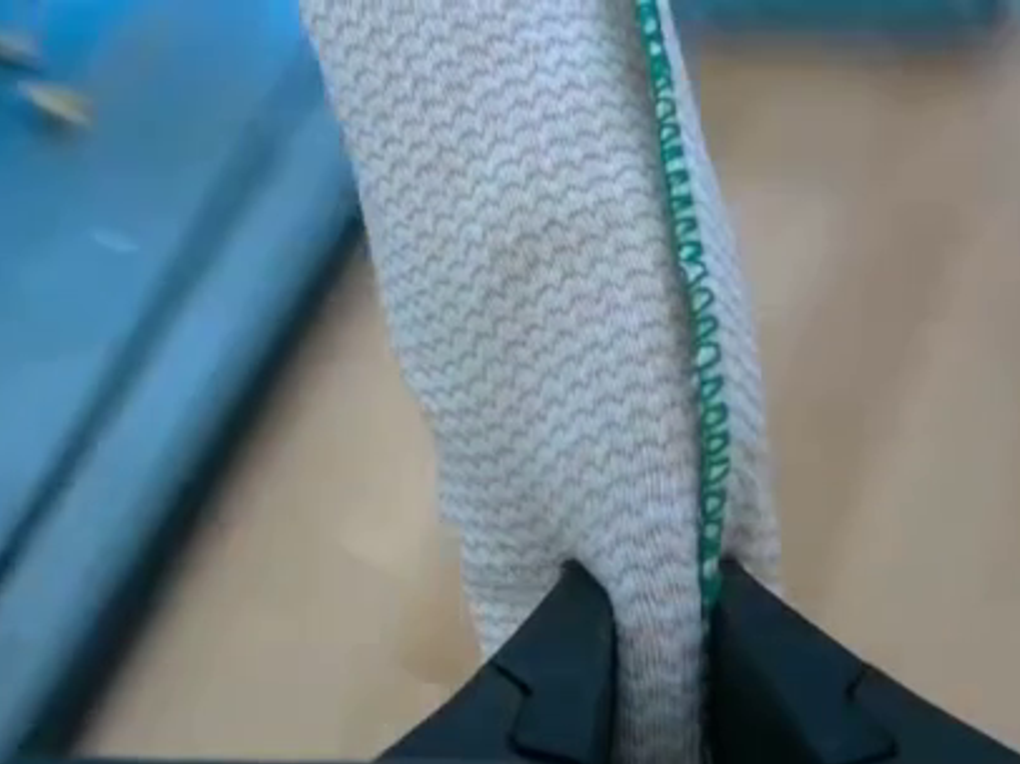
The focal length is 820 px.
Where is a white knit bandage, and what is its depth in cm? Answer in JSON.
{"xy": [566, 327], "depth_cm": 9.7}
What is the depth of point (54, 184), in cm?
203.1
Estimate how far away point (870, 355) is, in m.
0.284
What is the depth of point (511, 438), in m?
0.104
